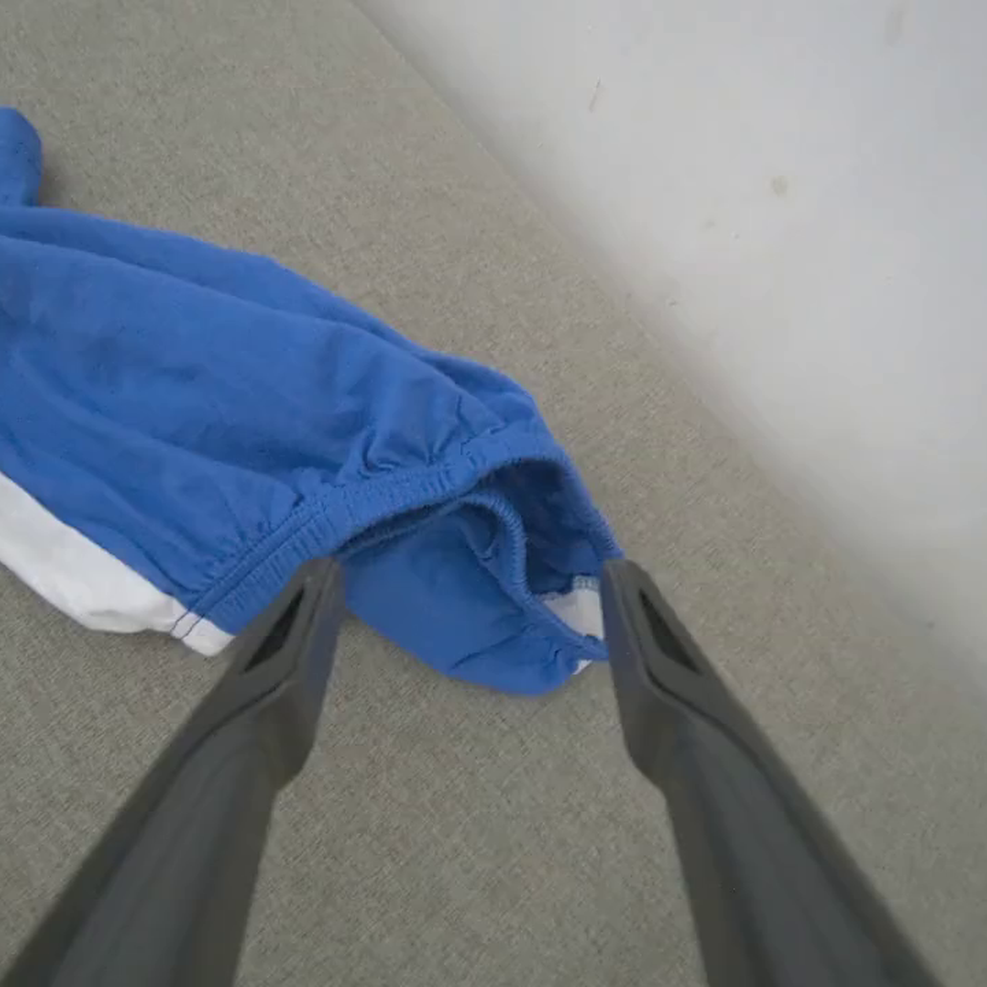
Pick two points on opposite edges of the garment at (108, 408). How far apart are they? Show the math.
Physical size ≈ 13.5 cm
Endpoints: (18, 575), (199, 241)
Size in the image = sqrt((199 - 18)^2 + (575 - 241)^2) = 380 px
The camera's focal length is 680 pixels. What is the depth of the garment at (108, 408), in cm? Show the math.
Depth = focal length * physical size / size in the image = 680 * 13.5 / 380 = 24.2 cm
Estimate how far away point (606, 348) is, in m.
0.350
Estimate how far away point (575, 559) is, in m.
0.257
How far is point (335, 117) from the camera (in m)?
0.352
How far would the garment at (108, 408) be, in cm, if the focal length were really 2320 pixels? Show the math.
Depth = focal length * physical size / size in the image = 2320 * 13.5 / 380 = 82.4 cm
